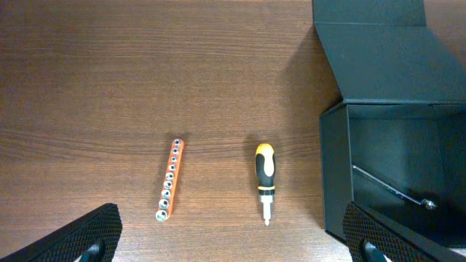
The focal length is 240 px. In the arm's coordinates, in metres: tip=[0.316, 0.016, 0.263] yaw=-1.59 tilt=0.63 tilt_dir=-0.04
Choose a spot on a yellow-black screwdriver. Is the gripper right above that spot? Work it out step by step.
Yellow-black screwdriver: pixel (264, 152)
Going straight down, the gripper lands at: (229, 184)
Gap right in the image ≈ 0.051 m
Gap up in the image ≈ 0.048 m
Image right, in the arm's axes = (cos(yaw), sin(yaw)) = (cos(-1.59), sin(-1.59)) = (-0.019, -1.000)
Image up, in the arm's axes = (-sin(yaw), cos(yaw)) = (1.000, -0.019)
Move = gap right × image right + gap up × image up = 0.051 × (-0.019, -1.000) + 0.048 × (1.000, -0.019) = (0.047, -0.052) m
Goal = tip + move = (0.316, 0.016) + (0.047, -0.052) = (0.363, -0.036) m
Distance to move = √(0.047² + (-0.052)²) = 0.070 m
Lined up (within 0.02 m)? 0.070 ≥ 0.02, so no
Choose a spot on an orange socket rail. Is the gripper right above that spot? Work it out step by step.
Orange socket rail: pixel (172, 174)
Going straight down, the gripper lands at: (229, 184)
Gap right in the image ≈ -0.084 m
Gap up in the image ≈ 0.014 m
Image right, in the arm's axes = (cos(yaw), sin(yaw)) = (cos(-1.59), sin(-1.59)) = (-0.019, -1.000)
Image up, in the arm's axes = (-sin(yaw), cos(yaw)) = (1.000, -0.019)
Move = gap right × image right + gap up × image up = -0.084 × (-0.019, -1.000) + 0.014 × (1.000, -0.019) = (0.016, 0.084) m
Goal = tip + move = (0.316, 0.016) + (0.016, 0.084) = (0.332, 0.100) m
Distance to move = √(0.016² + 0.084²) = 0.086 m
Lined up (within 0.02 m)? 0.086 ≥ 0.02, so no
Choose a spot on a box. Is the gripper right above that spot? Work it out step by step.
Box: pixel (394, 127)
Going straight down, the gripper lands at: (229, 184)
Gap right in the image ≈ 0.270 m
Gap up in the image ≈ 0.094 m
Image right, in the arm's axes = (cos(yaw), sin(yaw)) = (cos(-1.59), sin(-1.59)) = (-0.019, -1.000)
Image up, in the arm's axes = (-sin(yaw), cos(yaw)) = (1.000, -0.019)
Move = gap right × image right + gap up × image up = 0.270 × (-0.019, -1.000) + 0.094 × (1.000, -0.019) = (0.089, -0.272) m
Goal = tip + move = (0.316, 0.016) + (0.089, -0.272) = (0.405, -0.256) m
Distance to move = √(0.089² + (-0.272)²) = 0.286 m
Lined up (within 0.02 m)? 0.286 ≥ 0.02, so no
